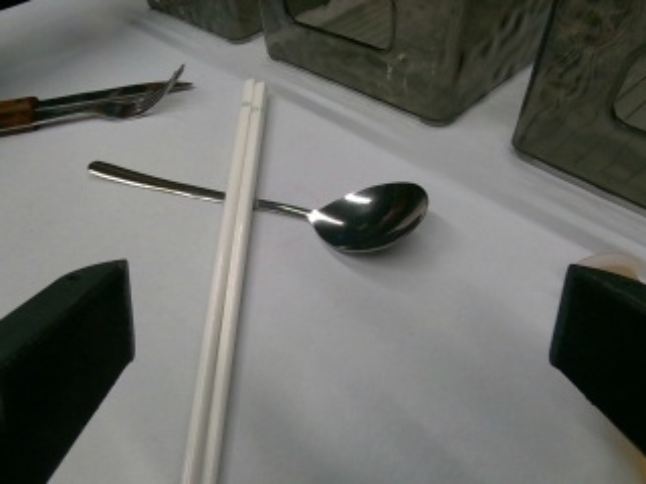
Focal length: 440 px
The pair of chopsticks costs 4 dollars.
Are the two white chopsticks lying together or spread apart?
They are lying together, side by side.
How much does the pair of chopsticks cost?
The pair of chopsticks costs 4 dollars.
Say which is nearer to the lens: pixel x=499, y=79 or the steel spoon at x=368, y=214.
the steel spoon at x=368, y=214
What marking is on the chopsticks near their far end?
A thin greyish band
What distance separates pixel x=473, y=263 from the camera? Report lengths in cm.
17.1cm
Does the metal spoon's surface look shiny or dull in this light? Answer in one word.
Shiny
